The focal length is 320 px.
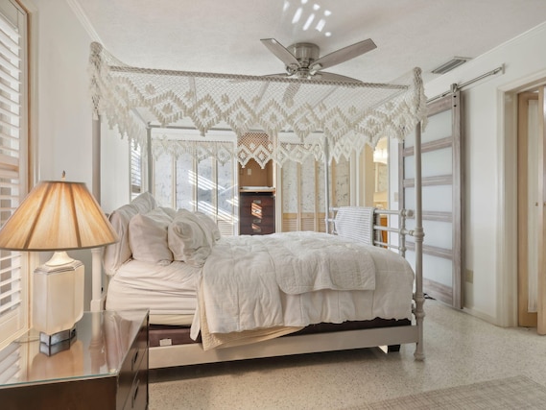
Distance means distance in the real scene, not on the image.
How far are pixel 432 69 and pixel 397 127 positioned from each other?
4.49 ft

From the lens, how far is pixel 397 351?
2491 mm

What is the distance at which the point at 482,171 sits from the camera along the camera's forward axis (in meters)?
3.21

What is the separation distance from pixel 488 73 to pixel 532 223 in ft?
4.72

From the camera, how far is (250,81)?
226cm

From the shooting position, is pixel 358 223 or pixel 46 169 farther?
pixel 358 223

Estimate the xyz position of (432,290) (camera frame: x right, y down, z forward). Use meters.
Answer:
(1.87, 1.01, 3.85)

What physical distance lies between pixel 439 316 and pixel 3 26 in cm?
399

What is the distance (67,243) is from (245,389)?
1420mm

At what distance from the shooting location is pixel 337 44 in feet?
9.12

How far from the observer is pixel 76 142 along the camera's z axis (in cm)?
232

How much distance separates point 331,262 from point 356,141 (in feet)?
5.39

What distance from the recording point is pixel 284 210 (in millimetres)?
5638

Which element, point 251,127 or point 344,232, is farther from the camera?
point 344,232

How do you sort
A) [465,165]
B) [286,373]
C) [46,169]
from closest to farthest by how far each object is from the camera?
[46,169] → [286,373] → [465,165]

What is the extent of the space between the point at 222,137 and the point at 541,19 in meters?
4.14

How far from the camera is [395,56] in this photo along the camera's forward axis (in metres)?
3.07

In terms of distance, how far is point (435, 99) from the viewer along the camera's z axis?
375 centimetres

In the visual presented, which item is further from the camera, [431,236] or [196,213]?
[431,236]

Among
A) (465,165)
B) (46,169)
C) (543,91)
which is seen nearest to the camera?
(46,169)

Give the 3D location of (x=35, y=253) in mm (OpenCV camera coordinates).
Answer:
(-1289, 266, 1688)

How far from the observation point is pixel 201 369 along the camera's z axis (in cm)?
224

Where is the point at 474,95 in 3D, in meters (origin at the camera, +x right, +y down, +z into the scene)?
(2.02, -1.10, 3.30)
